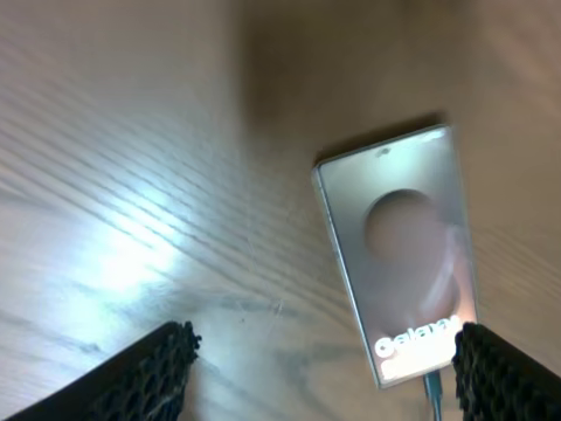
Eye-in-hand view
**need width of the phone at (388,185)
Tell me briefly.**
That'd be about 3.1 in.

